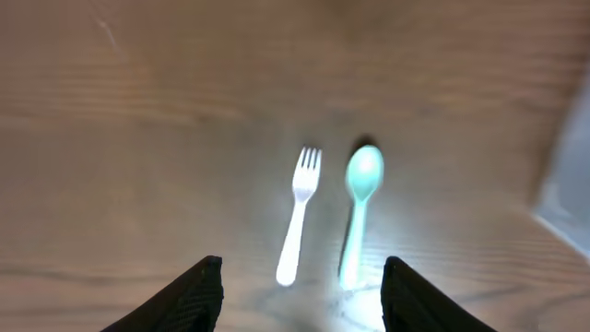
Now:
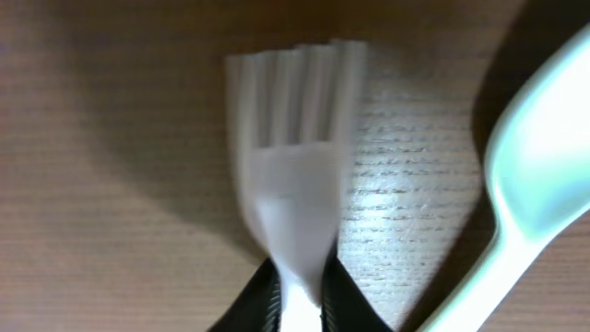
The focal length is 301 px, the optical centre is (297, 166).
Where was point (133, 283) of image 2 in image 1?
[251, 224]
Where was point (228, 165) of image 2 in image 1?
[290, 182]
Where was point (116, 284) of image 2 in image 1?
[246, 224]
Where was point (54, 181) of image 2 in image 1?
[247, 183]
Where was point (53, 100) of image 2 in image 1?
[257, 163]
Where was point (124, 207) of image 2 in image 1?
[261, 193]
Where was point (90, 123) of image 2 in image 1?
[262, 169]
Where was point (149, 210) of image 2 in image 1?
[267, 194]
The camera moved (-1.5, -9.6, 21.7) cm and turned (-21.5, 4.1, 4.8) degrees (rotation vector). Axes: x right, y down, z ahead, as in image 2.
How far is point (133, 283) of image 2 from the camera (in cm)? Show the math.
Same point in image 1: (251, 224)
Lens distortion: small
With the camera's turn undone = (251, 224) rotated by (21.5, -4.1, -4.8) degrees = (229, 114)
Disparity in y = 114 - 283 = -169 px
Pixels from centre = 114 - 166 = -52 px
Depth = (focal length · move down - pixels from centre · move ahead) / disparity = (301 · (-9.6) - (-52) · 21.7) / (-169) = (-2889.6 - (-1128.4)) / (-169) = -1761.2 / (-169) = 10.4 cm
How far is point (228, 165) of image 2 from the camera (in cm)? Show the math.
Same point in image 1: (290, 182)
Lens distortion: small
With the camera's turn undone = (290, 182) rotated by (21.5, -4.1, -4.8) degrees = (264, 67)
Disparity in y = 67 - 165 = -98 px
Pixels from centre = 67 - 166 = -99 px
Depth = (focal length · move down - pixels from centre · move ahead) / disparity = (301 · (-9.6) - (-99) · 21.7) / (-98) = (-2889.6 - (-2148.3)) / (-98) = -741.3 / (-98) = 7.6 cm
